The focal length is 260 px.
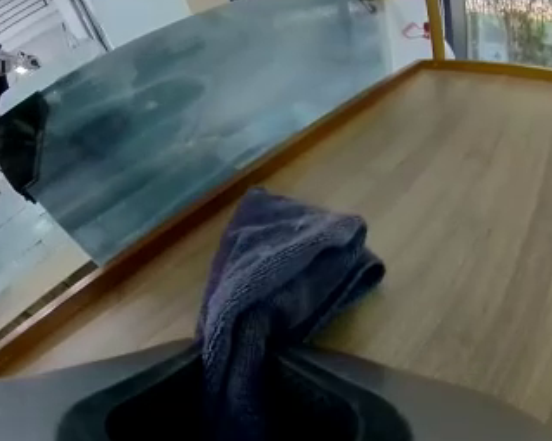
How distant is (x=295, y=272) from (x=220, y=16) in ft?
0.816

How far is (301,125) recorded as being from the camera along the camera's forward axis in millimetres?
327

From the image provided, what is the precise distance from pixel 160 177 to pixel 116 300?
0.423 feet

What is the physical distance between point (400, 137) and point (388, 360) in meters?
0.191

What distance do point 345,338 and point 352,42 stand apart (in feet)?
1.241

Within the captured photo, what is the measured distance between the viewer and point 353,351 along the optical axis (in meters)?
0.108

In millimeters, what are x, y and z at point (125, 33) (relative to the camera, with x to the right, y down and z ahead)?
(-967, -1250, 1320)

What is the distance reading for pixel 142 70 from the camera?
0.618ft

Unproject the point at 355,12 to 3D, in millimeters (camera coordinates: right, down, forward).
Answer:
(120, -289, 305)

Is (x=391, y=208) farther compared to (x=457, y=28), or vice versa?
(x=457, y=28)

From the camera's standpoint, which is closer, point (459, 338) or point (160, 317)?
point (459, 338)

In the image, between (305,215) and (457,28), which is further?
(457,28)

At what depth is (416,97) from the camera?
272 mm

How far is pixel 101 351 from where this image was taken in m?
0.133

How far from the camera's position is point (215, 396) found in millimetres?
86

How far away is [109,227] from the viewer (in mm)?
228

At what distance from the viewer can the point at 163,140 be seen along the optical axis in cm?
22.8

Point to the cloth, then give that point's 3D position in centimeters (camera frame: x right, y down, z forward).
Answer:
(274, 274), at (0.0, 2.0, 9.7)
